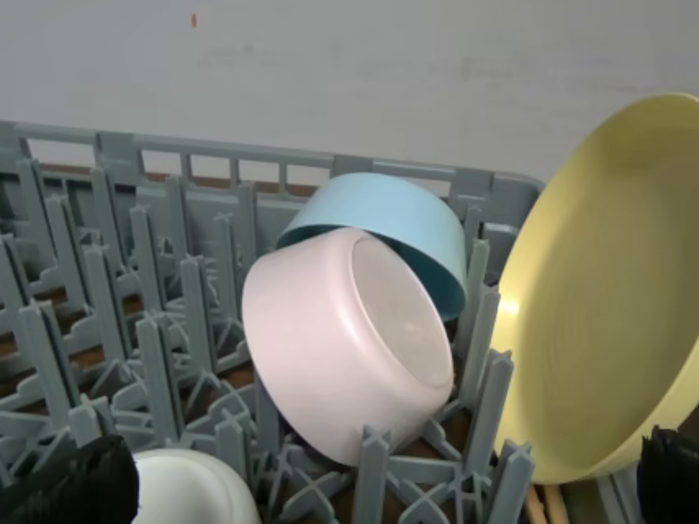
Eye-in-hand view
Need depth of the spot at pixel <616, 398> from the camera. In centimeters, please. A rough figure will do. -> Approximately 22 cm.
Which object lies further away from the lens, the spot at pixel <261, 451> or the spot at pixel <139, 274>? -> It would be the spot at pixel <139, 274>.
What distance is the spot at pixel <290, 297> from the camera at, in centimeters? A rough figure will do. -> It's 23 cm away.
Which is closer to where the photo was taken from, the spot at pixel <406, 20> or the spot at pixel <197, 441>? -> The nearer one is the spot at pixel <197, 441>.
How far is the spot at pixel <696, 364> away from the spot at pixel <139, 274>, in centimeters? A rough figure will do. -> 33 cm
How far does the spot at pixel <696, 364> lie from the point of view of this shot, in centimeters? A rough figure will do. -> Roughly 16 cm from the viewpoint.
